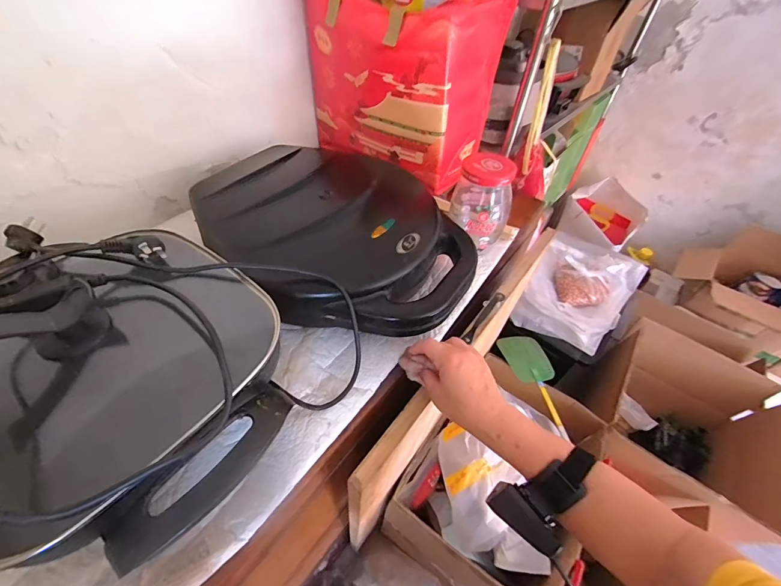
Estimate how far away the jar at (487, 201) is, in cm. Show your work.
Opposite edges: (505, 156), (477, 249)
Physical size ≈ 16.4 cm
Apparent size = √((505 − 477)² + (249 − 156)²) = 97 px
Focal length ≈ 350 px
Depth = focal length × physical size / apparent size = 350 × 16.4 / 97 = 59.2 cm
